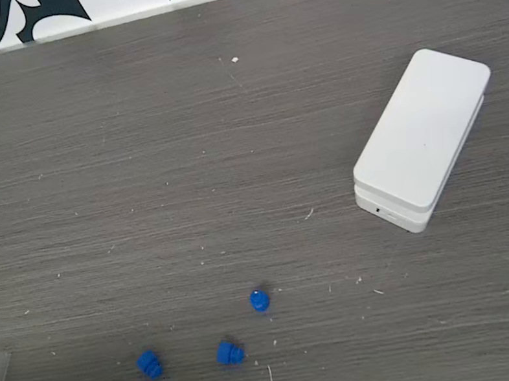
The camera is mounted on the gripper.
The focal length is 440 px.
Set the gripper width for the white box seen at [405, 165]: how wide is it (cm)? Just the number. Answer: 6.9
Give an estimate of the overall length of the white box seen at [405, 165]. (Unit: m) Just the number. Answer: 0.149
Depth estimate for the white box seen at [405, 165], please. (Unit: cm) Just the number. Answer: 35.5
